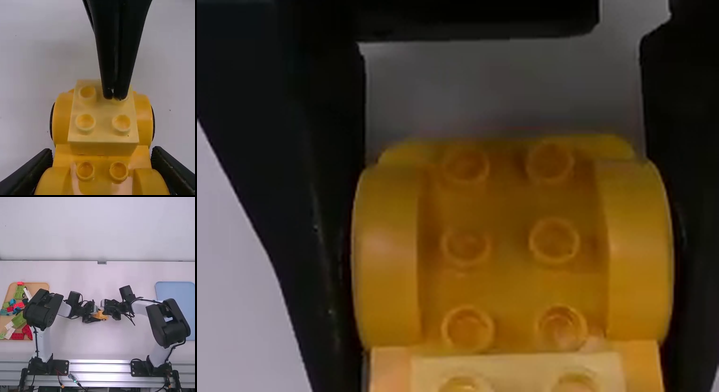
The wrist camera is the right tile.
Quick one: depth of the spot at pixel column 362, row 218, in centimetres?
Its depth is about 12.5 cm.
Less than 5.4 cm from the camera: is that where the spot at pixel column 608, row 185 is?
No.
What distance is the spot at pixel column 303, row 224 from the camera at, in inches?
Close to 4.6 in.
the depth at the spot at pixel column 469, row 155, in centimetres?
13.4 cm.
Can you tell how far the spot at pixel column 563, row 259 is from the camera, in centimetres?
Its depth is about 12.5 cm.
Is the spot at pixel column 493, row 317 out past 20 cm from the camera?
No.
